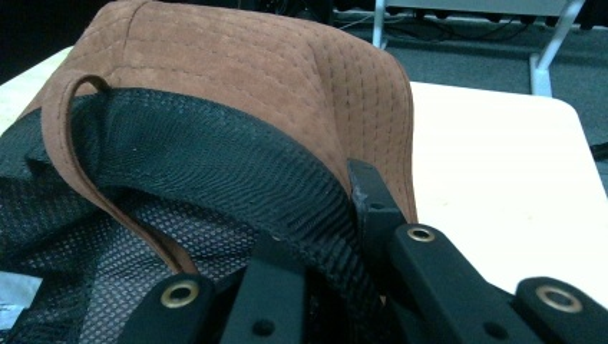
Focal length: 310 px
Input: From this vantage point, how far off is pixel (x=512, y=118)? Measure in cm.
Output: Depth: 35.0 centimeters.
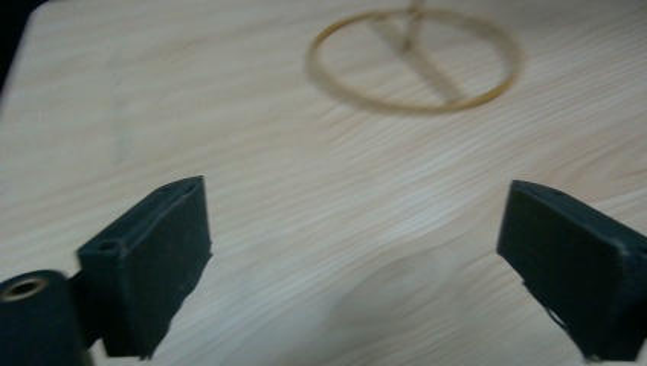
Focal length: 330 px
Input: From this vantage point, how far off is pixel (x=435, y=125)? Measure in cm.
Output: Depth: 20.6 centimeters.
